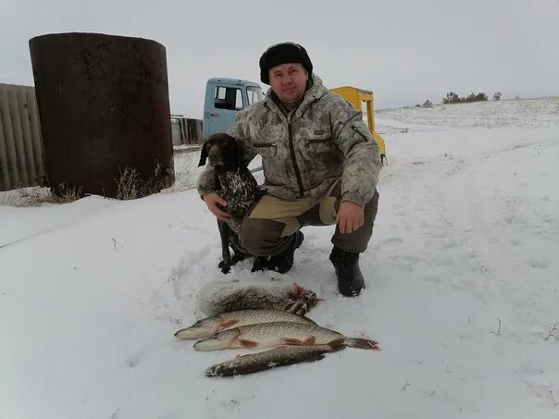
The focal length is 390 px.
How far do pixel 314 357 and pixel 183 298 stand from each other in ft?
3.79

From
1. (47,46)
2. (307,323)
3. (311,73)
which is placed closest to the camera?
(307,323)

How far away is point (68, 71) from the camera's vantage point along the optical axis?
5730mm

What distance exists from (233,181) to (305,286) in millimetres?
946

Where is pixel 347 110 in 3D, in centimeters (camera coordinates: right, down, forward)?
(46, -66, 260)

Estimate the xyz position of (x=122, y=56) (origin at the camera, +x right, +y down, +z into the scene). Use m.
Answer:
(-2.39, -2.33, 5.90)

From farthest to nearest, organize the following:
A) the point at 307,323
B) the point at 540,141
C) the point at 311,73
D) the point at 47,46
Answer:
1. the point at 540,141
2. the point at 47,46
3. the point at 311,73
4. the point at 307,323

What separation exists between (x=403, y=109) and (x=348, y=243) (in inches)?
1359

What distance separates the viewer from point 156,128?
21.2 ft

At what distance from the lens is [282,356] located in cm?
193

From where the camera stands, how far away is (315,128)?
8.61 feet

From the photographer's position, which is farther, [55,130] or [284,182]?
[55,130]

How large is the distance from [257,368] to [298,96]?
1765mm

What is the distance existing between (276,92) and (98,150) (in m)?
4.21

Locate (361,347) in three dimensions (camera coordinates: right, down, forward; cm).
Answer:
(44, 74, 207)

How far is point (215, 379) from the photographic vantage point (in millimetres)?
1867

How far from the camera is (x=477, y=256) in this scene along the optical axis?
125 inches

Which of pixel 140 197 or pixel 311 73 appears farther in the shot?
pixel 140 197

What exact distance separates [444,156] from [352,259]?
22.8ft

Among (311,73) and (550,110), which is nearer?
(311,73)

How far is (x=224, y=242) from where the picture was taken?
3123mm

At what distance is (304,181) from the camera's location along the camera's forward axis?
280cm

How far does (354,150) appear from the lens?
243 centimetres
